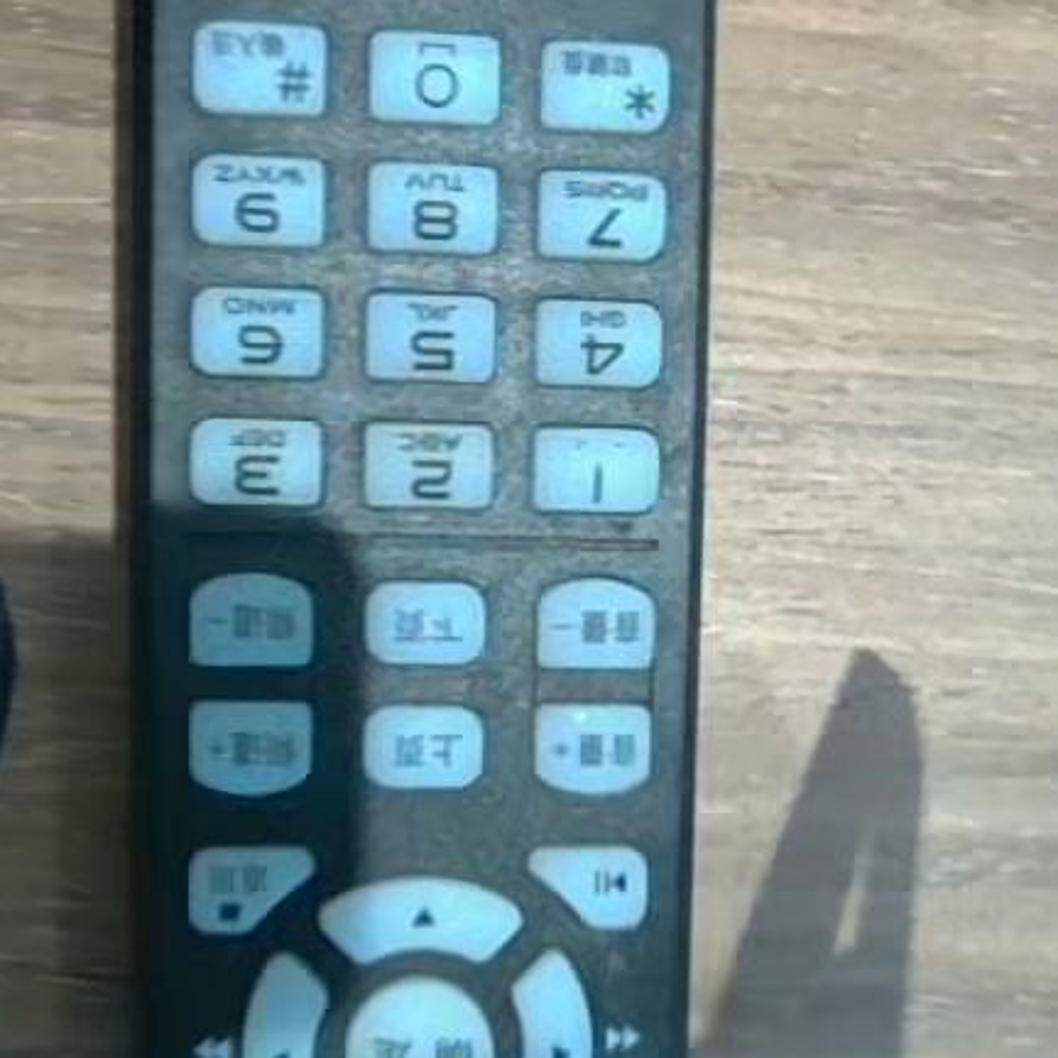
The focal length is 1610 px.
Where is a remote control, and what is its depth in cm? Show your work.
Position in the image: (420, 410)
Endpoints: (130, 663), (696, 673)
Apparent size = √((696 − 130)² + (673 − 663)²) = 566 px
Real size ≈ 4.8 cm
Depth = focal length × real size / apparent size = 1610 × 4.8 / 566 = 13.7 cm
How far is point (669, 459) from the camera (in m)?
0.137
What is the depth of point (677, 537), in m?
0.138
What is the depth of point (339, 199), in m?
0.131
